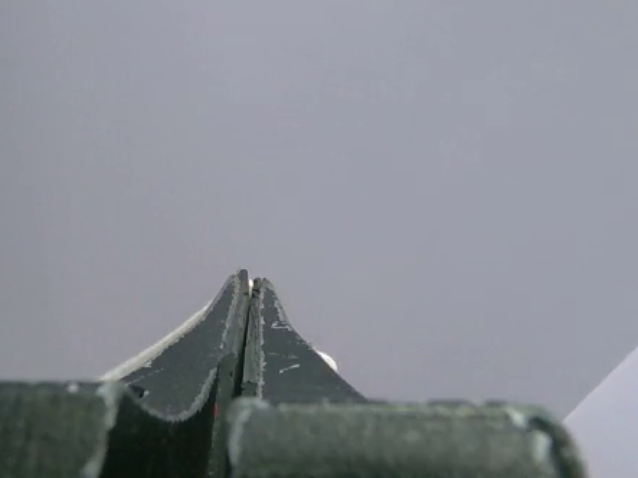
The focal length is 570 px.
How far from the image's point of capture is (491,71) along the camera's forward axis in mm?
712

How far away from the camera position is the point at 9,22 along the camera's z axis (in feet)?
1.827

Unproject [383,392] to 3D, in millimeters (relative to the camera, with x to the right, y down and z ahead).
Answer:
(102, 244, 914)

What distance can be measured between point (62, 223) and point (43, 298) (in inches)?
4.36

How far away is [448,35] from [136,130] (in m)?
0.387

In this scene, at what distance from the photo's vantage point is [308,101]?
67.3cm

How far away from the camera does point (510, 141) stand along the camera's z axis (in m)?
0.763

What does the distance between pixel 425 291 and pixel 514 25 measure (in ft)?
1.239

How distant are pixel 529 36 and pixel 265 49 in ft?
1.075

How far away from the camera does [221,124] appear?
0.659 m

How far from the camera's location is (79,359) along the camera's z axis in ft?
2.480

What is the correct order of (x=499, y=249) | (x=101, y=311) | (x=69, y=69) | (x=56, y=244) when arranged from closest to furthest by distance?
(x=69, y=69) < (x=56, y=244) < (x=101, y=311) < (x=499, y=249)

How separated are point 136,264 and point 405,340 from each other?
41.9 cm

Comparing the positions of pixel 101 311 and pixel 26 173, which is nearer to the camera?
pixel 26 173

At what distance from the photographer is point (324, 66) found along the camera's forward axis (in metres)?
0.658

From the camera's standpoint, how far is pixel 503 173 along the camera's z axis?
783mm

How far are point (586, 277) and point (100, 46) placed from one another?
772 millimetres

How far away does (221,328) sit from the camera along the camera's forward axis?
0.105 metres

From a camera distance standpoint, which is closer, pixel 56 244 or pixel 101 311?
pixel 56 244

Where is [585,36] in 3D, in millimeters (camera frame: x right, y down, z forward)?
(334, -255, 722)

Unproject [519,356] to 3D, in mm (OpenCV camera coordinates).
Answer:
(325, 191, 949)

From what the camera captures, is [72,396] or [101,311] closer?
[72,396]

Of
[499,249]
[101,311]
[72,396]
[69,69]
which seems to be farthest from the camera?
[499,249]
